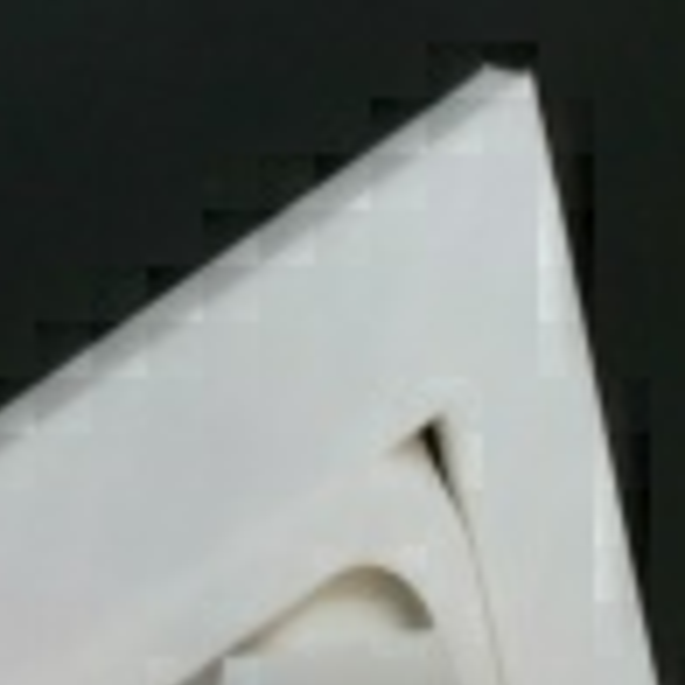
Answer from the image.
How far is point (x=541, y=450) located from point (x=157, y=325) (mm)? 55
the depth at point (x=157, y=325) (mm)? 156
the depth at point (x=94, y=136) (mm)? 176
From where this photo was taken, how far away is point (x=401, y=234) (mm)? 153
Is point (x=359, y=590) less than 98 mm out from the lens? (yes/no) No.
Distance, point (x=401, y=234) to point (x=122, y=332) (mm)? 44
